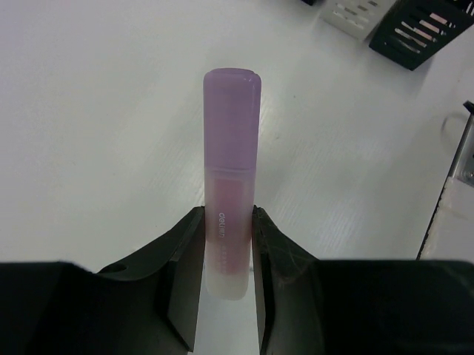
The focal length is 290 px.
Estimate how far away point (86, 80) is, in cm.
36.6
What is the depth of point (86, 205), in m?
0.34
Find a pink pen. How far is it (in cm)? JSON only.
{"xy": [232, 90], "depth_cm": 11.4}
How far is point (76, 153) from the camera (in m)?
0.35
